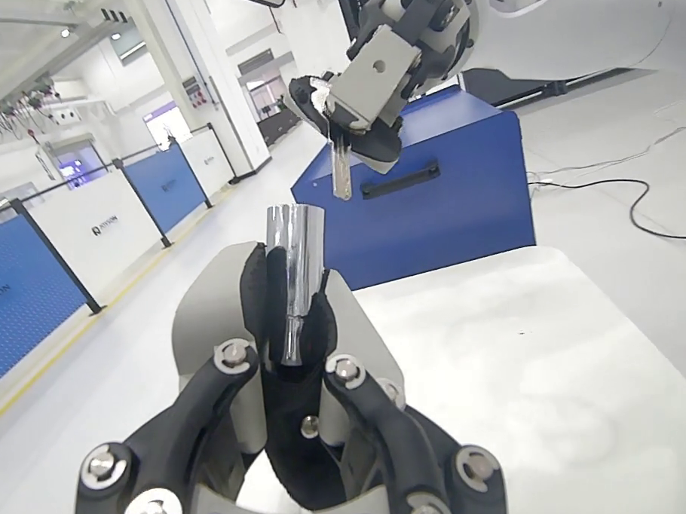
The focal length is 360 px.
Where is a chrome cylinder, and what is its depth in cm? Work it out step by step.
Position in the image: (296, 237)
Edge pixels: (293, 365), (295, 203)
Apparent span = sqrt((295 - 293)**2 + (365 - 203)**2) = 162 px
True span ~ 5.1 cm
Distance from the camera = focal length * true span / apparent span = 360 * 5.1 / 162 = 11.3 cm
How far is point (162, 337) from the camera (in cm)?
238.4
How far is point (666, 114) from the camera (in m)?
2.134
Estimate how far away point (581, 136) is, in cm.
241.1
